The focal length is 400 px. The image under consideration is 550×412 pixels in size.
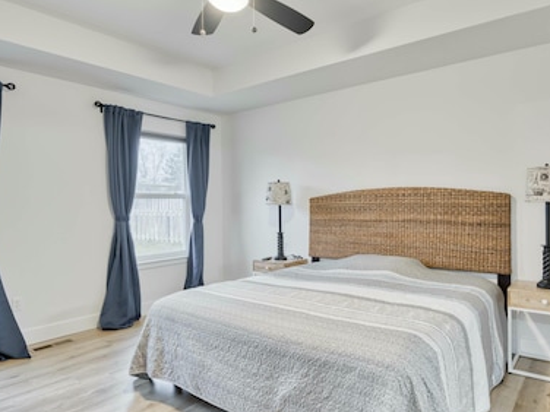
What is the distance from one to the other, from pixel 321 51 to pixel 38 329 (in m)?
3.58

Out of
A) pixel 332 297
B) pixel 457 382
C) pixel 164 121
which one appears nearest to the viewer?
pixel 457 382

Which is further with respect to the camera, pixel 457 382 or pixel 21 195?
pixel 21 195

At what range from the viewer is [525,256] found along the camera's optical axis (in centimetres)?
300

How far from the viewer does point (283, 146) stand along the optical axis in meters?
4.77

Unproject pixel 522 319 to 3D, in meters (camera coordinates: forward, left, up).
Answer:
(2.98, -1.98, -0.90)

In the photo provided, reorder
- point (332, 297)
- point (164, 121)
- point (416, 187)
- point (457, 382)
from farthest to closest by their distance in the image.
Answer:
point (164, 121) > point (416, 187) > point (332, 297) > point (457, 382)

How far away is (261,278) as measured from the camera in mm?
3209

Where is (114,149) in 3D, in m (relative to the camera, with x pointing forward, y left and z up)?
(4.29, 1.63, 0.58)

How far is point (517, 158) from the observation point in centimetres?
303

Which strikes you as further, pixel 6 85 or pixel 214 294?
pixel 6 85

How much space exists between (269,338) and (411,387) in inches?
29.7

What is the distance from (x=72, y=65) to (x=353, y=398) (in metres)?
3.49

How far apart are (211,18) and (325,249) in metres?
2.54

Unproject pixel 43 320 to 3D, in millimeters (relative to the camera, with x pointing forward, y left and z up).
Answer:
(3885, 2099, -1053)

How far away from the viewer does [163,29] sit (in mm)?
3529

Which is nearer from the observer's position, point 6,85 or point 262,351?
point 262,351

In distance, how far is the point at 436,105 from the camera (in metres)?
3.47

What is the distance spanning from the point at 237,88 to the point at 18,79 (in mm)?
1930

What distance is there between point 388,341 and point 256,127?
3772 mm

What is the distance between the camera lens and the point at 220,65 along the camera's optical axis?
14.3ft

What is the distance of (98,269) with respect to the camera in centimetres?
428

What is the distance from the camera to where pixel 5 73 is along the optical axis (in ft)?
12.0
